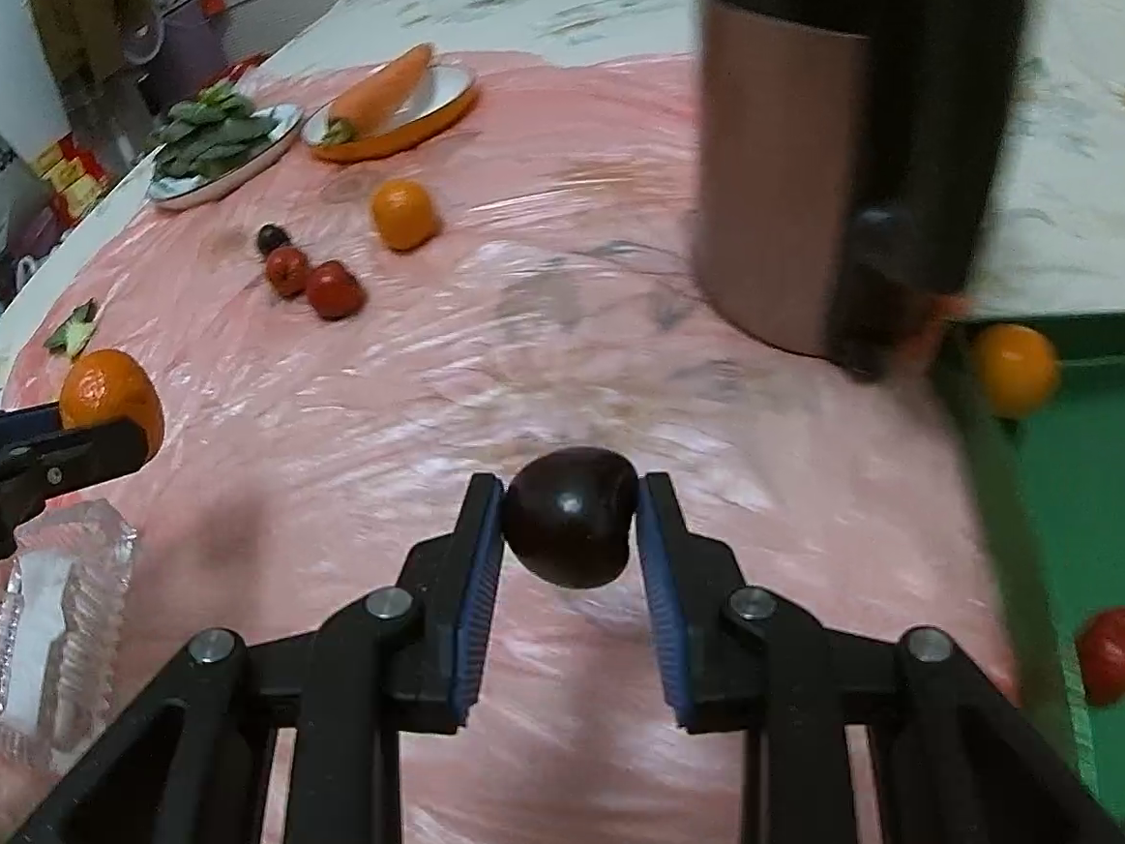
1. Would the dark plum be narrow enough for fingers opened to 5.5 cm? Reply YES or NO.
YES
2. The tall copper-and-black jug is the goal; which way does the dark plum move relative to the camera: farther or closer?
farther
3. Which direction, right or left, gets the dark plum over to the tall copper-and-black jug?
right
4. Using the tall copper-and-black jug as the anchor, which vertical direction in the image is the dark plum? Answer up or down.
down
